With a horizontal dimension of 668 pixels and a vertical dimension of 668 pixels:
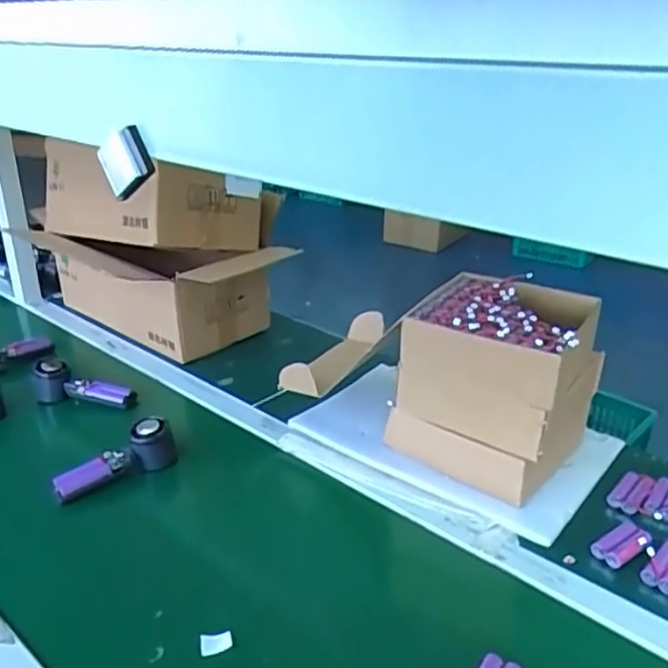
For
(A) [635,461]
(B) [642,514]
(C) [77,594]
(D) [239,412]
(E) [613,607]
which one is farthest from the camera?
(C) [77,594]

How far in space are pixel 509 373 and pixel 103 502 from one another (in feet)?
2.574

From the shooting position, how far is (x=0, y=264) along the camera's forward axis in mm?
1527

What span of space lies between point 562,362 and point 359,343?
403 millimetres

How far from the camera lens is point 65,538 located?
3.895 ft

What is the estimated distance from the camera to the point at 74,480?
866 millimetres

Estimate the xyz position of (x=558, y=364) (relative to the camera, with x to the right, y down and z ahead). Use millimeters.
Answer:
(248, 33, 738)

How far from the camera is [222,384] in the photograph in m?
1.104

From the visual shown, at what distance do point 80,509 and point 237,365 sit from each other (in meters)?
0.373

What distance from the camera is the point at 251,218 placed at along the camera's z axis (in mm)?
1199

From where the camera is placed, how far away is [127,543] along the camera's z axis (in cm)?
122.1

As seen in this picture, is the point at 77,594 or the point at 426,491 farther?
the point at 77,594

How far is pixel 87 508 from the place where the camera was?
1.185 m

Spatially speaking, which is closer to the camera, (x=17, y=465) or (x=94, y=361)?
(x=17, y=465)

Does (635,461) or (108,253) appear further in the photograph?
(108,253)

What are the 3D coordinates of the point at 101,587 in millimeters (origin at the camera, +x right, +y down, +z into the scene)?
(-422, 460, 1213)

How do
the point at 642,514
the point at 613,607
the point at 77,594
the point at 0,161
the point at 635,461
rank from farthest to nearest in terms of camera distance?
the point at 0,161 → the point at 77,594 → the point at 635,461 → the point at 642,514 → the point at 613,607

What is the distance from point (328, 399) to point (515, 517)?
1.211ft

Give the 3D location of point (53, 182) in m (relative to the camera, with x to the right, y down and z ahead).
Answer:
(-0.564, -0.303, 1.342)

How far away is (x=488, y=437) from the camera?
32.36 inches

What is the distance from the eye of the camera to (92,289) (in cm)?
126.8

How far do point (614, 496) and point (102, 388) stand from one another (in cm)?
76.2

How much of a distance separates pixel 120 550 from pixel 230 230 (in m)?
0.612
